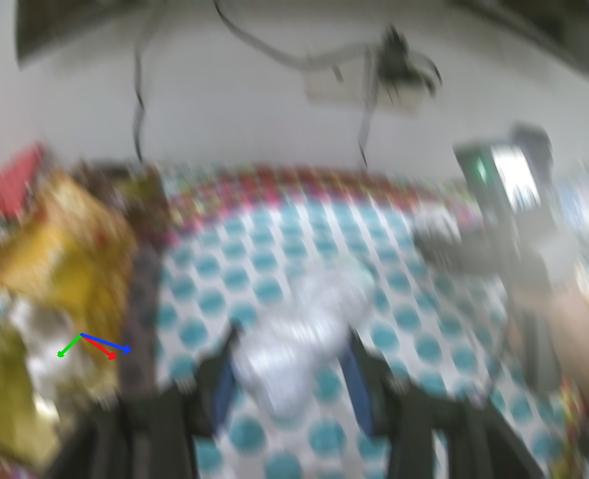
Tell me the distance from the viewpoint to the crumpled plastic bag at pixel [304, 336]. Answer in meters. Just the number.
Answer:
0.09
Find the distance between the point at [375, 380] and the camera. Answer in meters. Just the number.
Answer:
0.07
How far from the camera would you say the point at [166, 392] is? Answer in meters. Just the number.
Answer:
0.06
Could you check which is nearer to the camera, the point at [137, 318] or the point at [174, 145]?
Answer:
point at [137, 318]
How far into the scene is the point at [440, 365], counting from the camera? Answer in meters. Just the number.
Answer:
0.18
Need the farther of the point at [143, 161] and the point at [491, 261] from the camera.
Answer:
point at [143, 161]
